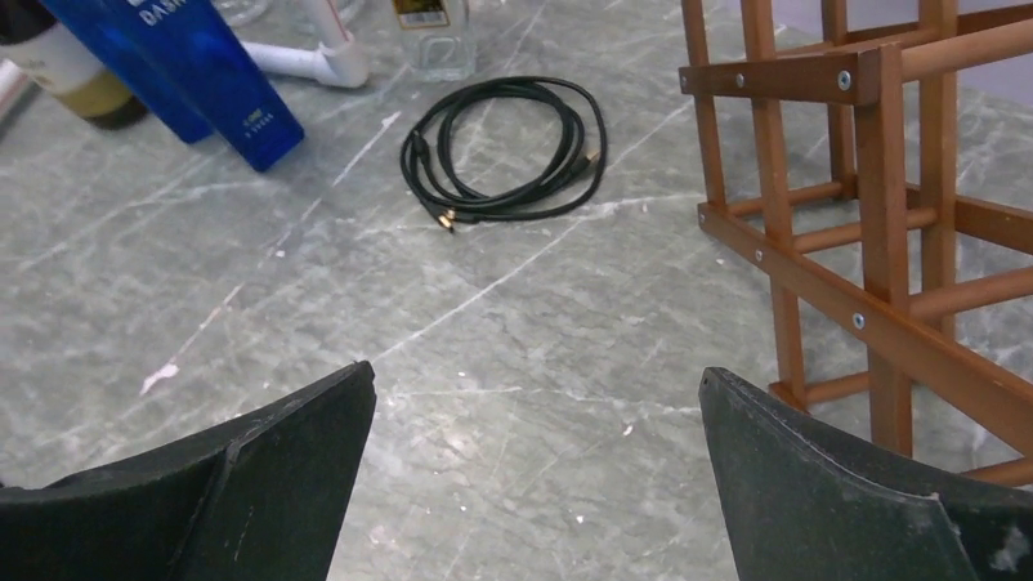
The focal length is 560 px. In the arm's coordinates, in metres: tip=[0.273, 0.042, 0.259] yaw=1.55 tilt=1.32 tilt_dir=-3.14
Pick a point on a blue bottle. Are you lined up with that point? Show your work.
Blue bottle: at (183, 38)
Where the gripper would land if it went straight down: (583, 497)
Offset right in the picture ≈ -0.283 m
Offset up in the picture ≈ 0.306 m
Picture right, in the arm's axes = (cos(yaw), sin(yaw)) = (cos(1.55), sin(1.55)) = (0.021, 1.000)
Picture up, in the arm's axes = (-sin(yaw), cos(yaw)) = (-1.000, 0.021)
Move = offset right × picture right + offset up × picture up = -0.283 × (0.021, 1.000) + 0.306 × (-1.000, 0.021) = (-0.312, -0.277) m
Goal = tip + move = (0.273, 0.042) + (-0.312, -0.277) = (-0.039, -0.235) m
Distance to move = √((-0.312)² + (-0.277)²) = 0.417 m
Lined up (within 0.02 m)? 0.417 ≥ 0.02, so no
